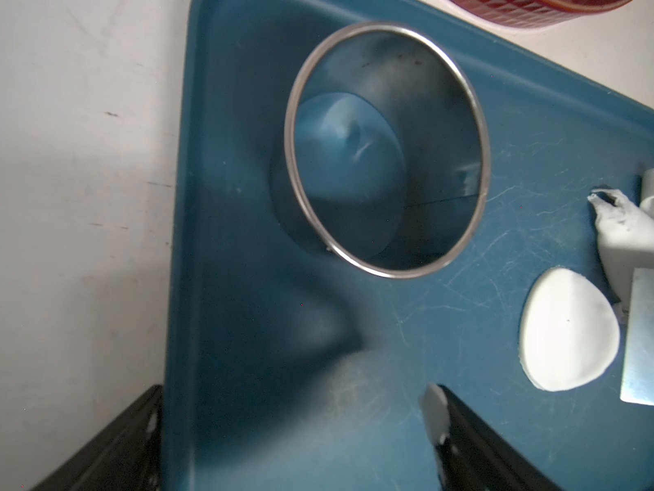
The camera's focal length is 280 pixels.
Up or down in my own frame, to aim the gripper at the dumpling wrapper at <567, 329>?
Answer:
down
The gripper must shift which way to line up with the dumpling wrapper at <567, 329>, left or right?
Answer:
right
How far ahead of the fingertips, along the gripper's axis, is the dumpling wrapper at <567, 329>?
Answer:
0.064 meters
